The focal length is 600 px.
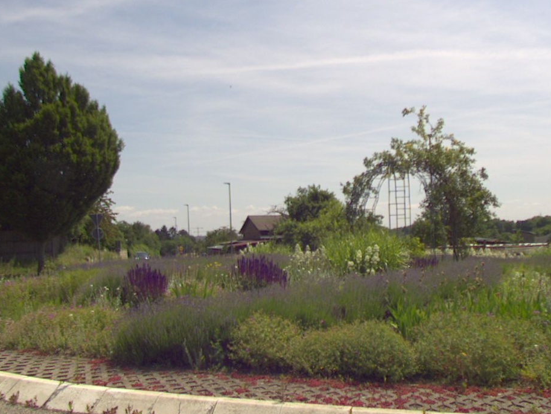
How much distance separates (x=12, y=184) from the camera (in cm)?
2760

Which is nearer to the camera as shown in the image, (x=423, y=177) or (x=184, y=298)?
(x=184, y=298)

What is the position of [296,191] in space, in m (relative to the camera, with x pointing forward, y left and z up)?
(76.23, -2.74, 1.84)

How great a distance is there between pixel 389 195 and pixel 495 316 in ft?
27.3

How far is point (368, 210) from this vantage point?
15.2 meters

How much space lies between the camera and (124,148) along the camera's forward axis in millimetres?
30864

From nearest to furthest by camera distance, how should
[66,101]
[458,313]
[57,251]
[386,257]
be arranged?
[458,313], [386,257], [66,101], [57,251]

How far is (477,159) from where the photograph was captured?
14819 mm

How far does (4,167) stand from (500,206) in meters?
22.8

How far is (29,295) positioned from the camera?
12212mm

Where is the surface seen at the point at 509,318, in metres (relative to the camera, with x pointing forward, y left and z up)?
(5.73, -2.23, -1.04)

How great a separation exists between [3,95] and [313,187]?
42546 millimetres

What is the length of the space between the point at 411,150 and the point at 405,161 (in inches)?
24.6

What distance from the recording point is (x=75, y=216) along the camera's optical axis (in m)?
30.6

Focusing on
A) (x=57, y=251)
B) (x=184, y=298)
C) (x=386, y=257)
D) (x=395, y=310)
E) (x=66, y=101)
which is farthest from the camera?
(x=57, y=251)

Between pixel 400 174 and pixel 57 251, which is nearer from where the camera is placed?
pixel 400 174

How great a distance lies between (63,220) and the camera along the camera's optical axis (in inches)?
1150

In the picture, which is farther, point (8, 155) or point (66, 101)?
point (66, 101)

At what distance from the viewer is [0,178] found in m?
27.6

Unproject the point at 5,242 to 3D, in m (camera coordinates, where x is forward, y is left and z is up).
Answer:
(37.04, 16.67, -2.10)

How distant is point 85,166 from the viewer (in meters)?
28.4

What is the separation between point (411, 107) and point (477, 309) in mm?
8710

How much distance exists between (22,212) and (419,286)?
2570cm
